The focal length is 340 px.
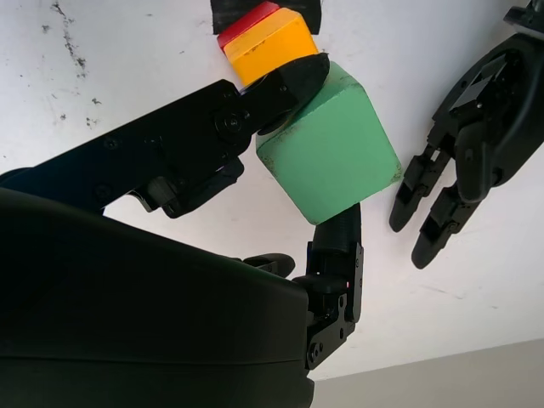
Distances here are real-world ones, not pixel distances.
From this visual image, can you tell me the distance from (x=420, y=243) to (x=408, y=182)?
76 mm

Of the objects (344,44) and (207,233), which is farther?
(207,233)

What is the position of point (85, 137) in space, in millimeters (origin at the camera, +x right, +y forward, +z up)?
(-168, 288, 59)

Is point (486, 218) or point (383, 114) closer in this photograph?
point (383, 114)

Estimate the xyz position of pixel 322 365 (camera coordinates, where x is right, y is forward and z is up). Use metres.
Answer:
(0.078, 0.600, -0.291)

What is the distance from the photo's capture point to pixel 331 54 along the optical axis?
0.288 m

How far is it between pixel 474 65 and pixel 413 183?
127mm

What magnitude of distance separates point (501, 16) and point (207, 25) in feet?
0.846

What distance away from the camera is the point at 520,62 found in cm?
24.3

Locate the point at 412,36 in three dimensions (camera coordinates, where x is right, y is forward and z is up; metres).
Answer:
(0.118, 0.292, 0.148)

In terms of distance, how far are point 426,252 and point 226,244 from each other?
0.233 m

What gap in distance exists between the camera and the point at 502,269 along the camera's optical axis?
0.529 meters

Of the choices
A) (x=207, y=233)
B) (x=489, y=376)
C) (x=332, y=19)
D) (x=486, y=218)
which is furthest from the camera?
(x=489, y=376)

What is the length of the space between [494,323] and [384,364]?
22.4cm

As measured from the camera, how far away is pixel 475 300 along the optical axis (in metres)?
0.570

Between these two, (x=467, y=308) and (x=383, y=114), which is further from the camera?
(x=467, y=308)

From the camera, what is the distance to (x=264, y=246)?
403mm

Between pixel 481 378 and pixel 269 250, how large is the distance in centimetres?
62.9

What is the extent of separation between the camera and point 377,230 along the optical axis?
0.425 meters

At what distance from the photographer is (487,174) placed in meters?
0.248

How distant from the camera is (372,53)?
0.294 metres

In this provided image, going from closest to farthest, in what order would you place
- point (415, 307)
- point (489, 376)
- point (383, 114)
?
point (383, 114) → point (415, 307) → point (489, 376)

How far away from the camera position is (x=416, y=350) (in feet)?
2.095
